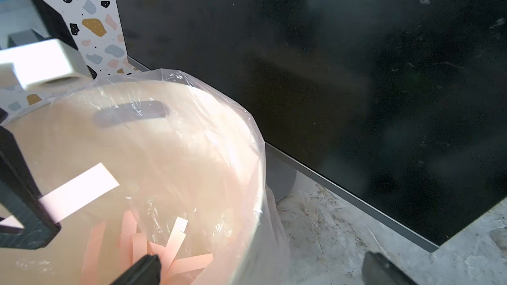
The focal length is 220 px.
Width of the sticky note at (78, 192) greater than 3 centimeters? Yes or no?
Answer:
No.
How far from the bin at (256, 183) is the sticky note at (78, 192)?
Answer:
Close to 12.8 centimeters.
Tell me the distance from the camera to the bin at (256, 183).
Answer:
Depth: 17.2 centimeters.
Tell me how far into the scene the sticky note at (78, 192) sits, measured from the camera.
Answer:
15.4 centimeters from the camera.
